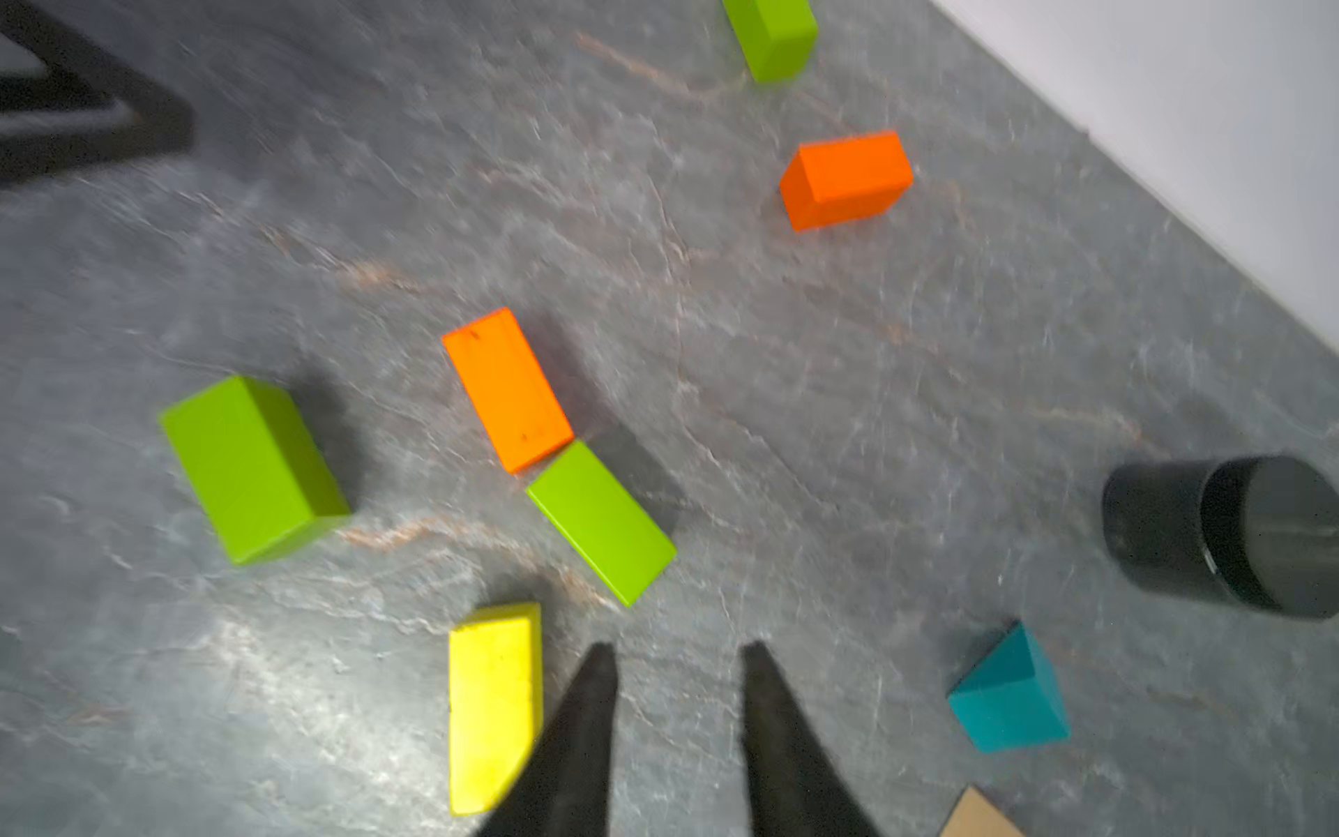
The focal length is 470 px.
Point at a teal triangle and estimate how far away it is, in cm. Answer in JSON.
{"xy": [1010, 688], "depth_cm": 22.1}
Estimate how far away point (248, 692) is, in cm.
18.7
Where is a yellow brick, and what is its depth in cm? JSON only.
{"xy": [495, 706], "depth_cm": 17.6}
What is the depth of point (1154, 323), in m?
0.31
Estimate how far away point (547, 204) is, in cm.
25.0
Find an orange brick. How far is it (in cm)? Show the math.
Pixel: (845, 180)
Opposite edges: (781, 192), (910, 165)
Size in pixels = √((910 − 781)² + (192 − 165)²) = 132 px
Actual size ≈ 7.1 cm
Distance from the camera = focal length × actual size / size in pixels = 470 × 7.1 / 132 = 25.3 cm
